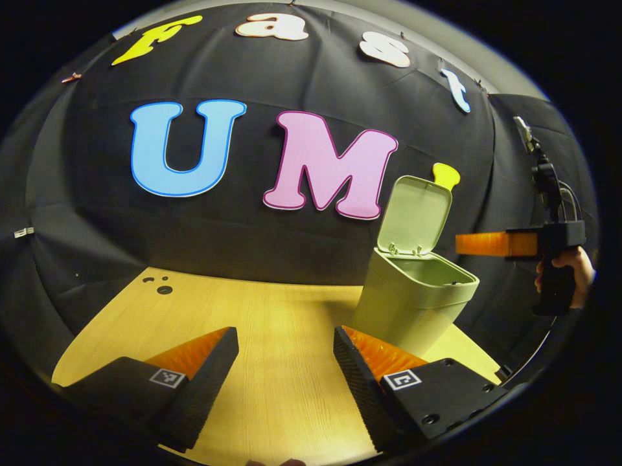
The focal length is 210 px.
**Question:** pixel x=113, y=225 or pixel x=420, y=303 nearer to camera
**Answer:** pixel x=420, y=303

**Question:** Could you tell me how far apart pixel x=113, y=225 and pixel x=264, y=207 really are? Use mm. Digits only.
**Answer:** 497

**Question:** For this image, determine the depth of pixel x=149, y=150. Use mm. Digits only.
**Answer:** 377

